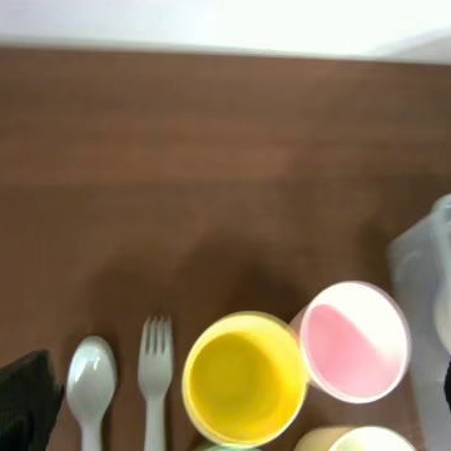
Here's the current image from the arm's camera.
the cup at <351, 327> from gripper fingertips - 22.9 cm
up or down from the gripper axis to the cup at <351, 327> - down
